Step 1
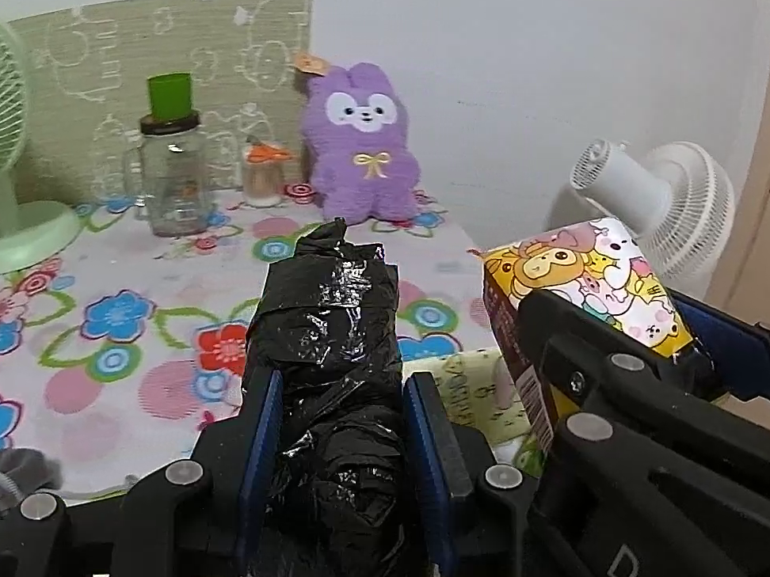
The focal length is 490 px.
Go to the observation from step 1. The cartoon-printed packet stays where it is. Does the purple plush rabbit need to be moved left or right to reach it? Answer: right
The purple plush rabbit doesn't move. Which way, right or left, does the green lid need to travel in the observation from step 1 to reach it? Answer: right
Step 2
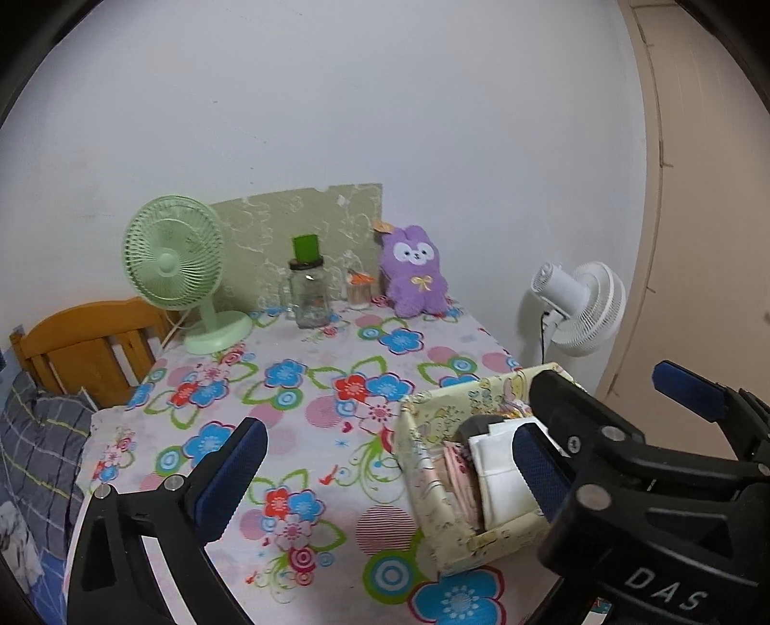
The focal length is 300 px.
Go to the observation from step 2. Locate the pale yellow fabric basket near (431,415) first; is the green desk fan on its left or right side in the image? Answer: left
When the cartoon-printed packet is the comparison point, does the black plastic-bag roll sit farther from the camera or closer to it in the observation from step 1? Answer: closer
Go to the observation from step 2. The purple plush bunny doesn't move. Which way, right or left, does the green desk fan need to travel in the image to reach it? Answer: right
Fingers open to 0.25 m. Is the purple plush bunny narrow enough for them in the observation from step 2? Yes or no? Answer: Yes
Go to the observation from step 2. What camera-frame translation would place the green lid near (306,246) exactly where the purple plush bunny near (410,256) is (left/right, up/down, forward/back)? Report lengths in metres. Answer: right 0.206 / down 0.001 / forward 0.090
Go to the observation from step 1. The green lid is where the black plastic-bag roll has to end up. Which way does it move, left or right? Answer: left
